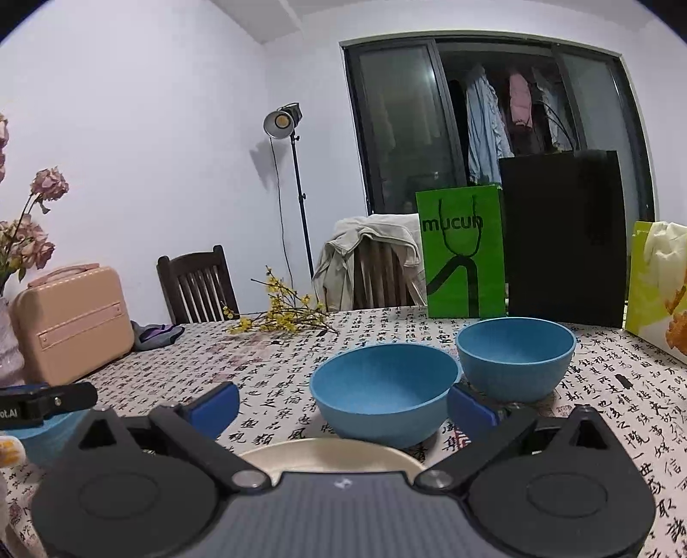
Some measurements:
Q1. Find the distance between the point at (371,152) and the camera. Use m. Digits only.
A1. 1.99

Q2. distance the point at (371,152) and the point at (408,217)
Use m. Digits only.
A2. 0.94

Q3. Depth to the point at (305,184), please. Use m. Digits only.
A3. 1.95

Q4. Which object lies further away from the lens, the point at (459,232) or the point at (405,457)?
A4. point at (459,232)

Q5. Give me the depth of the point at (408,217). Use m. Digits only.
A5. 1.34

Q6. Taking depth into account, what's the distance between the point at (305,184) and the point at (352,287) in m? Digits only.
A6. 0.93

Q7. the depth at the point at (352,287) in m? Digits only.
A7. 1.43

